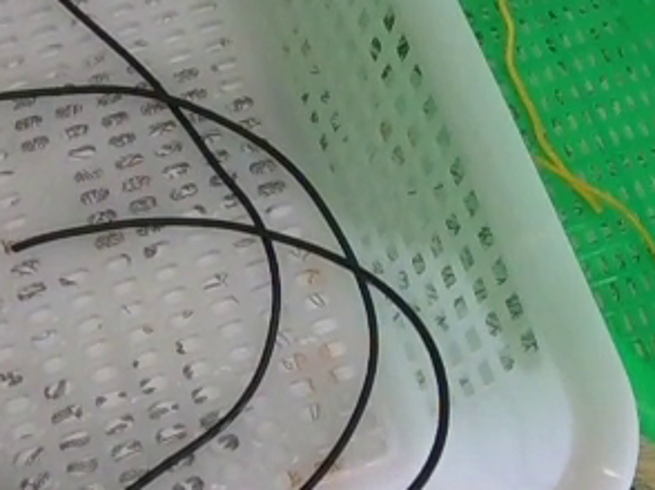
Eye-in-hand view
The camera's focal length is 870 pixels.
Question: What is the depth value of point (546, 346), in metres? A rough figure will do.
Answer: ~0.22 m

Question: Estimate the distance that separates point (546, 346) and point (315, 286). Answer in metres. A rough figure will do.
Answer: ~0.12 m

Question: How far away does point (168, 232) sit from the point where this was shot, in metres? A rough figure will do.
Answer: ~0.32 m

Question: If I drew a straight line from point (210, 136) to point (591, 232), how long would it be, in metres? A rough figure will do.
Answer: ~0.15 m

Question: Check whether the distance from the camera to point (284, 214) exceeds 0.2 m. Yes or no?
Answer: yes

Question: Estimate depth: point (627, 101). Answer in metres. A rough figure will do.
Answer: ~0.35 m

